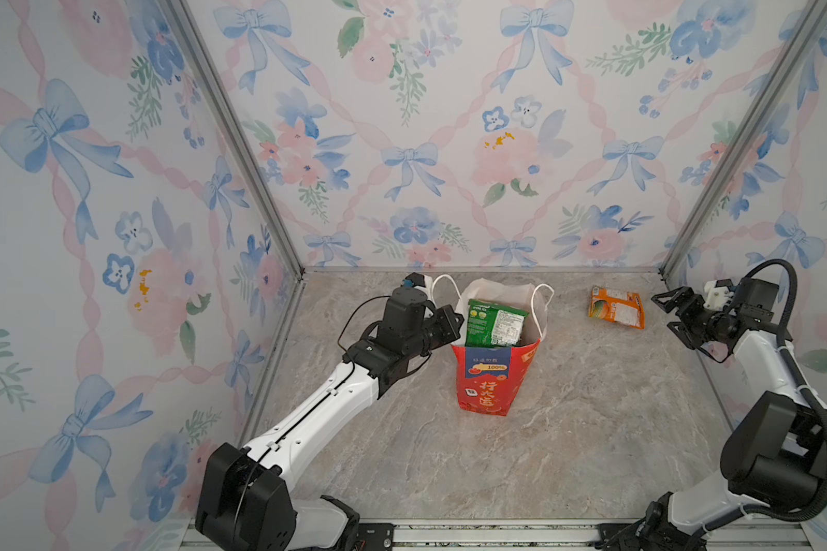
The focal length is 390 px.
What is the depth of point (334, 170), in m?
1.007
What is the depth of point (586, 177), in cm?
102.8
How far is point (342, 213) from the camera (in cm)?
111.5
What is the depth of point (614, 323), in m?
1.093
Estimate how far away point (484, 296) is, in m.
0.881
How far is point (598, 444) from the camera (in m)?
0.885
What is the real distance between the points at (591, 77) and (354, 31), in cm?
50.6
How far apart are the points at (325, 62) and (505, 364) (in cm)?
74.2
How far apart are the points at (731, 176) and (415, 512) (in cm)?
110.3
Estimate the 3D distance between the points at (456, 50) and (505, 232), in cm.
49.7
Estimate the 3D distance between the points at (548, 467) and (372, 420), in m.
0.417
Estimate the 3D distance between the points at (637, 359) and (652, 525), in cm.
44.9
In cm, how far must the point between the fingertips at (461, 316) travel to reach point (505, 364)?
13.2
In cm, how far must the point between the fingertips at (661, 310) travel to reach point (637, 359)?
19.3
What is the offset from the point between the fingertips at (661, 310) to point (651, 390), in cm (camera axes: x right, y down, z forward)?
1.7, 20.1, 7.9
